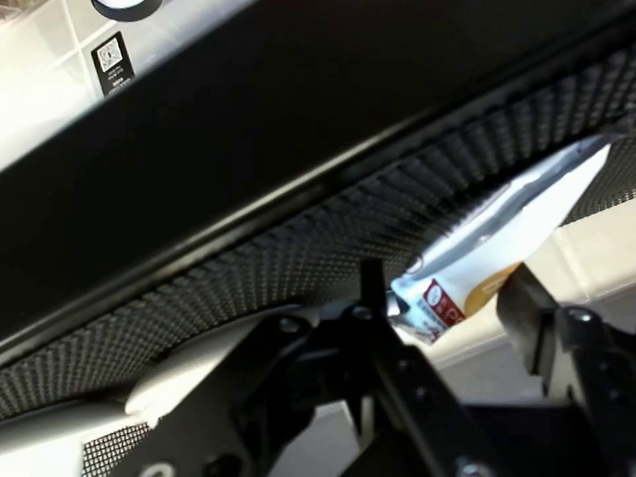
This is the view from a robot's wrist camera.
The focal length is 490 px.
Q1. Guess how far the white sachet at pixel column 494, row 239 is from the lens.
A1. 140 millimeters

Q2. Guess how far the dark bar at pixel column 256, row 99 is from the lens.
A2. 110 millimeters

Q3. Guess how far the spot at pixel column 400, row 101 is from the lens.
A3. 99 millimeters

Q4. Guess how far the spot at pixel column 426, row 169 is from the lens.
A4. 119 millimeters

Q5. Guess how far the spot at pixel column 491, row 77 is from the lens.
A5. 93 millimeters

